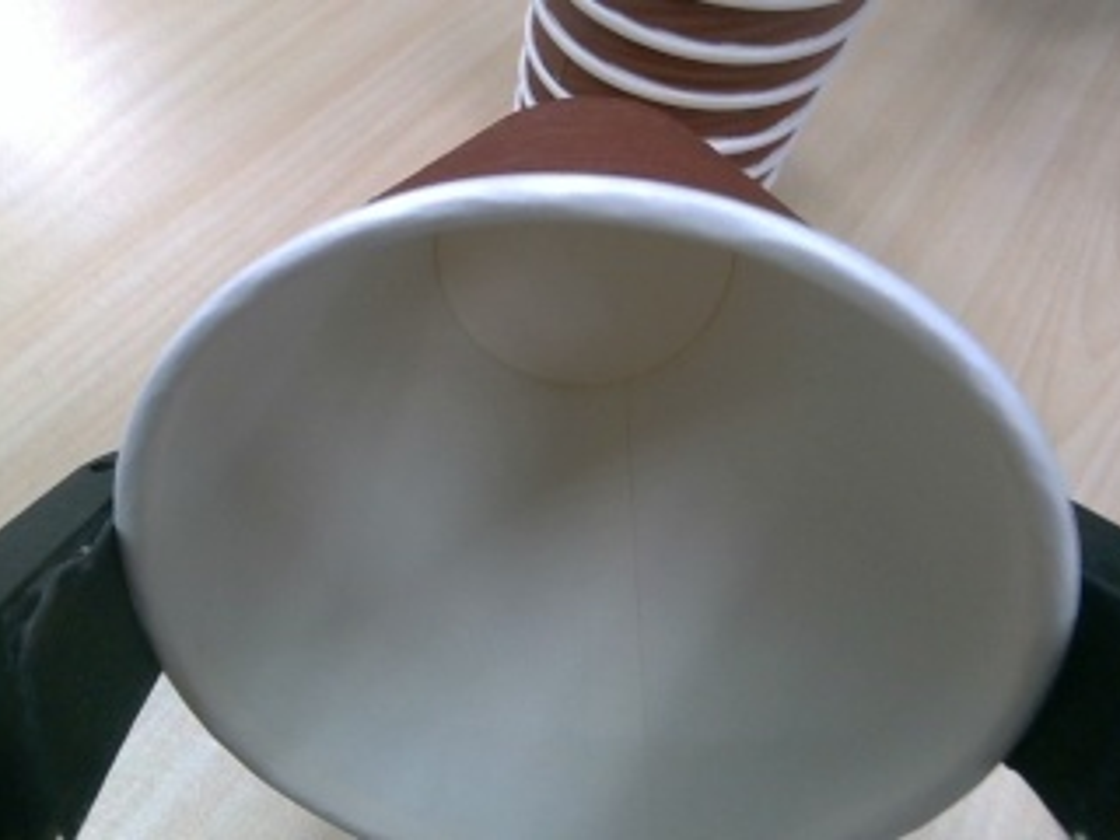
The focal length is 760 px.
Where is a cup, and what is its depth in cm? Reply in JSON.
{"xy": [596, 530], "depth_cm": 11.7}
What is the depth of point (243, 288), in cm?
6.1
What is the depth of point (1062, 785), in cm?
6.5
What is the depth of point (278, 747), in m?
0.08
